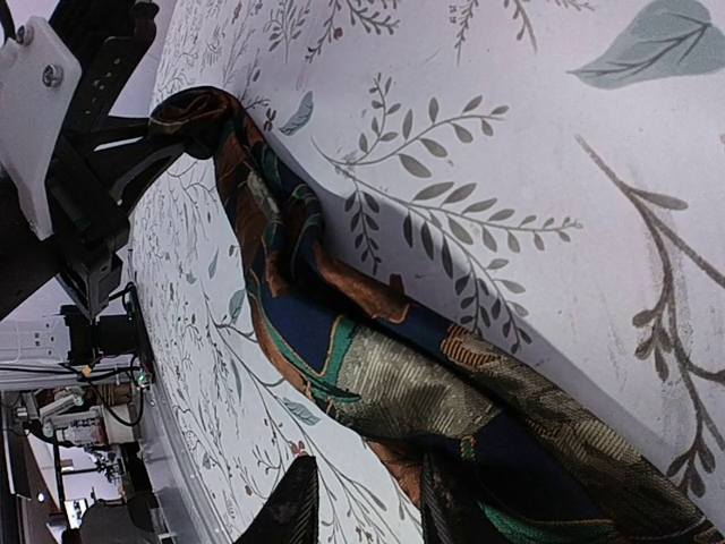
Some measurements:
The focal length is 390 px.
Of the point at [431, 449] and the point at [80, 510], the one sitting further away is the point at [80, 510].
Out of the point at [58, 285] and the point at [199, 226], closest to the camera is the point at [199, 226].
The camera is separated from the point at [163, 161] by 19.2 cm.
Between the point at [290, 74] and the point at [485, 404], the object deeper in the scene is the point at [290, 74].
distance from the point at [290, 74] to the point at [199, 226] is roughly 14.2 cm
